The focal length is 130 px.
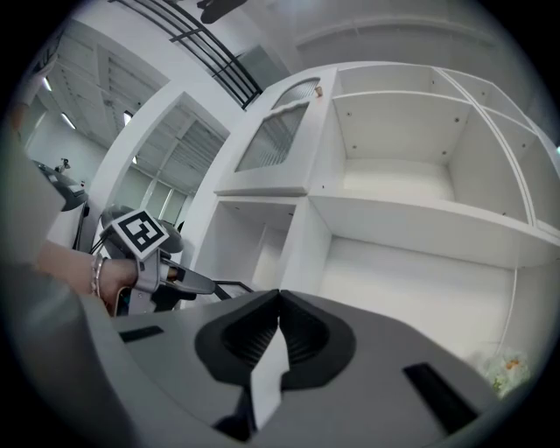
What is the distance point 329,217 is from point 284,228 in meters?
0.209

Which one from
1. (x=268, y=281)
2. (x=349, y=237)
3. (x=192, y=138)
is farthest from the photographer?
(x=192, y=138)

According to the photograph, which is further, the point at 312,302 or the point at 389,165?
the point at 389,165

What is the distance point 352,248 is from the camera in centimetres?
34.9

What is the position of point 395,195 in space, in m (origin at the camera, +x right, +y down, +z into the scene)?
(0.141, -0.036, 0.133)

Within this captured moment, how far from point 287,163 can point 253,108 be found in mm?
1953

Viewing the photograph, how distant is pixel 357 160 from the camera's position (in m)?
0.425

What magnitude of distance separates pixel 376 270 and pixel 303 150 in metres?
0.344

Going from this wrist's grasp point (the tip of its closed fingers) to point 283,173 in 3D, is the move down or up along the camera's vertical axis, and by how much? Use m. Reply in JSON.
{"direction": "up", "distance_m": 0.142}

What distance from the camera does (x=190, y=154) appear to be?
2371 millimetres

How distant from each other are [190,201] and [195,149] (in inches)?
163.25

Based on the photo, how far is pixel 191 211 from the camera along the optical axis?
45.96 inches

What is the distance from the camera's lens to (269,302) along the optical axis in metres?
0.091

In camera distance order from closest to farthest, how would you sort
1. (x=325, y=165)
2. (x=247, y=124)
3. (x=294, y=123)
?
(x=325, y=165) < (x=294, y=123) < (x=247, y=124)

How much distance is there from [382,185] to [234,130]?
178.2cm

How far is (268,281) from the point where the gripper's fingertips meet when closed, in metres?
0.383

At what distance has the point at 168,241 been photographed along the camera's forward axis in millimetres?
566

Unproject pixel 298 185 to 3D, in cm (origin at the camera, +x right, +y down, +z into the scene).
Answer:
(2.6, -5.9, 19.6)

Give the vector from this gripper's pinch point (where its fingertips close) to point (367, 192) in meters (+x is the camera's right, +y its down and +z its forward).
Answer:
(0.120, -0.096, 0.047)

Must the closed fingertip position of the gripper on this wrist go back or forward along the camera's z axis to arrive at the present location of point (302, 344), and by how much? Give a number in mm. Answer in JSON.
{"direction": "back", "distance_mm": 35}

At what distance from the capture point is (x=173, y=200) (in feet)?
16.023

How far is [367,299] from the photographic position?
28.3cm

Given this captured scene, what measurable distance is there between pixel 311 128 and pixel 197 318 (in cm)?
32.3

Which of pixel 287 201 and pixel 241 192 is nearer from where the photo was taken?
pixel 287 201

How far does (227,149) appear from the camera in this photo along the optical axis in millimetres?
1242

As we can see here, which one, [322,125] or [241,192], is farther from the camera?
[241,192]

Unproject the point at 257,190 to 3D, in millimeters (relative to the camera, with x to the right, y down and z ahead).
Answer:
(-47, -67, 251)
